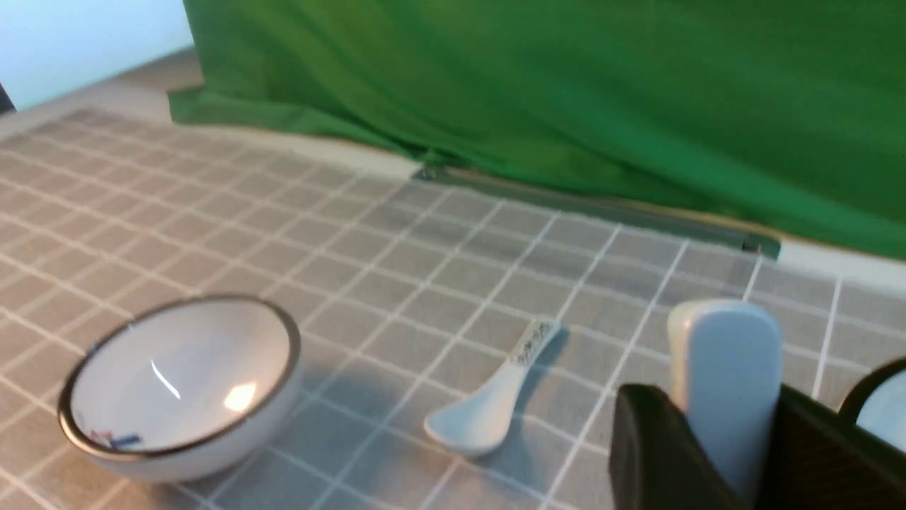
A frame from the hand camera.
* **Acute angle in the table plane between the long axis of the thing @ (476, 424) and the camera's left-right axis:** 50°
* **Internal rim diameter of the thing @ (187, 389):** 10.3 centimeters
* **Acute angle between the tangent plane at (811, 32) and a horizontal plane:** 85°
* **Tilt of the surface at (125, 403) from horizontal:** 35°
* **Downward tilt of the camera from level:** 35°
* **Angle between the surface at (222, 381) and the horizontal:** 17°
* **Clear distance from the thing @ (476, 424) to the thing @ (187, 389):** 6.1 centimeters
